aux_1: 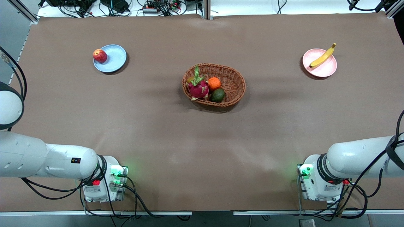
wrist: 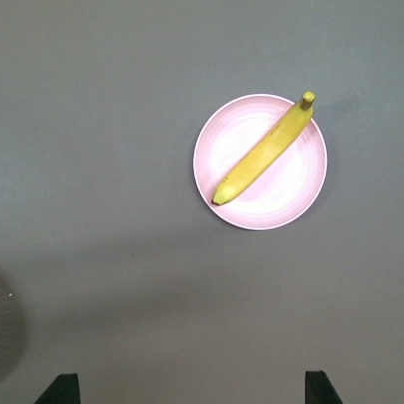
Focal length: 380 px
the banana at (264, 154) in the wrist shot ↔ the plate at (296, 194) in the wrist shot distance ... 89 mm.
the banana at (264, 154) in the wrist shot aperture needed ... 35 mm.
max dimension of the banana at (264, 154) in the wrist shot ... 190 mm.
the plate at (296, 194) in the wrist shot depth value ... 585 mm.
